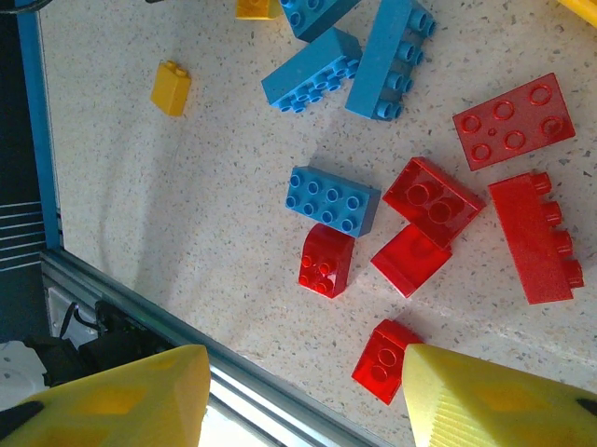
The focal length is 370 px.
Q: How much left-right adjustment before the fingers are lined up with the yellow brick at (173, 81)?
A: 11.8 cm left.
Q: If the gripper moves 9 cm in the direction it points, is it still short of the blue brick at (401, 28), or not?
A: Yes.
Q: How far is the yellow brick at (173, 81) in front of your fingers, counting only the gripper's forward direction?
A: 28.7 cm.
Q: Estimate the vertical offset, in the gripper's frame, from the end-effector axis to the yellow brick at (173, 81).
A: 4.5 cm up.
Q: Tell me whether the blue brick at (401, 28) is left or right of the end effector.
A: Right.
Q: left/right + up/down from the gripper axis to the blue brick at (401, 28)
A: 5.2 cm right and 8.2 cm up.
